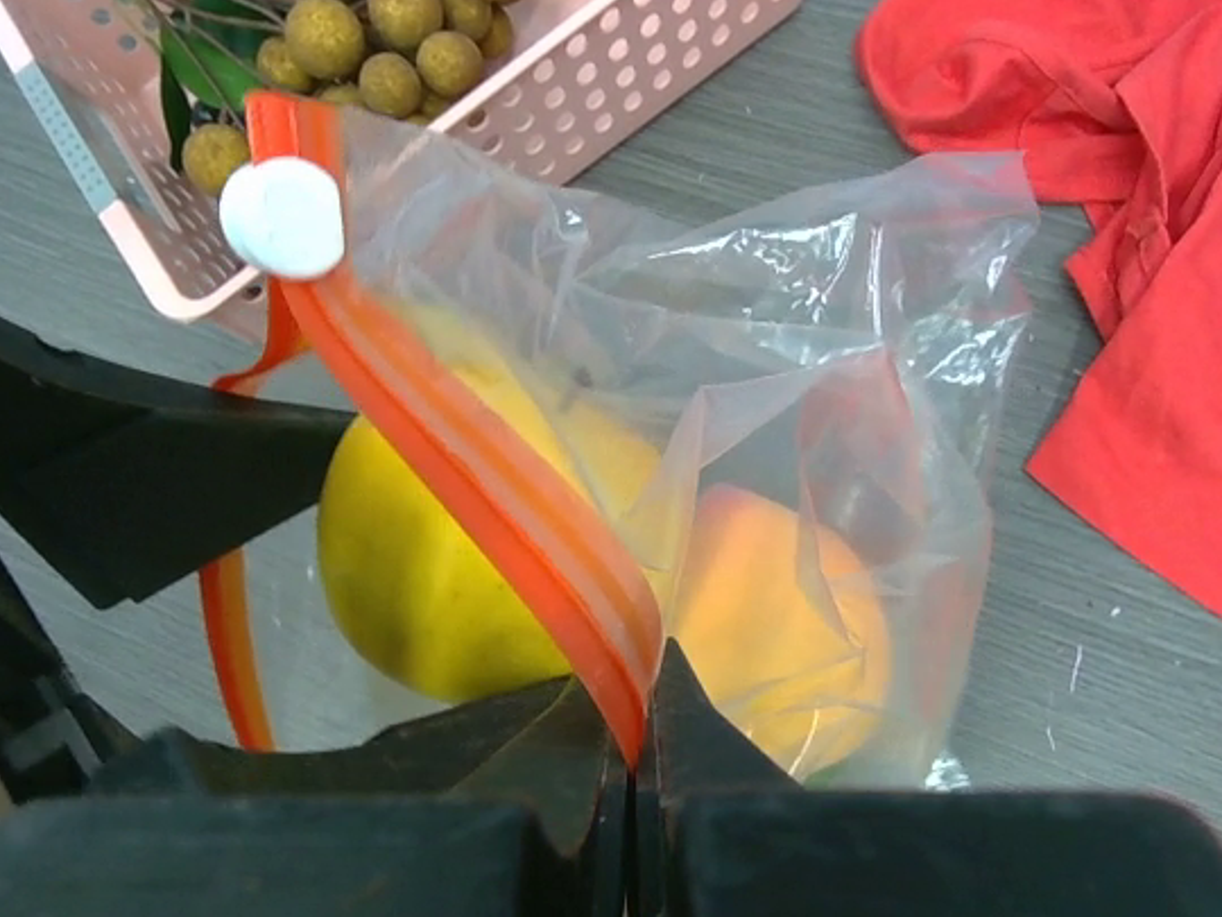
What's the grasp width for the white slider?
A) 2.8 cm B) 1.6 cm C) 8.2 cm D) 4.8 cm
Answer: B
